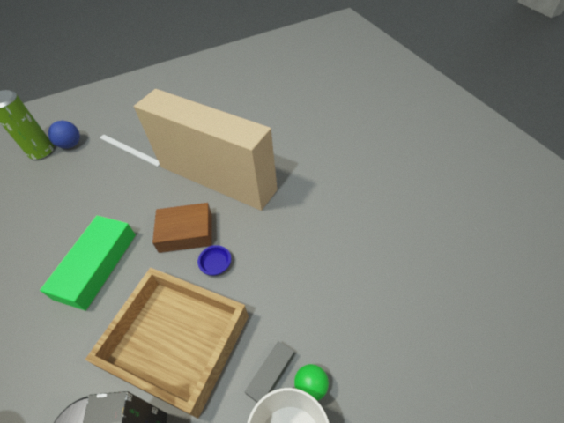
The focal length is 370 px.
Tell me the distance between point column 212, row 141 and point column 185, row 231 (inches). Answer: roughly 6 inches
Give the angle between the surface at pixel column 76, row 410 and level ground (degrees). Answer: roughly 0°
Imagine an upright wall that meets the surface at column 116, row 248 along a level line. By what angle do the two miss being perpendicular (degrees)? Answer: roughly 89°
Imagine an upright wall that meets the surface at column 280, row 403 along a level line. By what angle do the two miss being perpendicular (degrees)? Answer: roughly 84°
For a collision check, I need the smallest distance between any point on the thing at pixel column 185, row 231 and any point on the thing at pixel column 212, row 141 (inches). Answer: roughly 2 inches
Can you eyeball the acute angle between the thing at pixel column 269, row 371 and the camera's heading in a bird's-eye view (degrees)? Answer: roughly 38°
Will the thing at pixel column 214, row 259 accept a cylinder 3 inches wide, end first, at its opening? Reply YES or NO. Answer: NO
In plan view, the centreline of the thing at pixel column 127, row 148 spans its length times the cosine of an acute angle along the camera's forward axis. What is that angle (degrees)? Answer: roughly 54°
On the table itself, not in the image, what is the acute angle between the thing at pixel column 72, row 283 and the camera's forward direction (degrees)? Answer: roughly 22°
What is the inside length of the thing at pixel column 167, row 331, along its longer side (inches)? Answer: roughly 5 inches
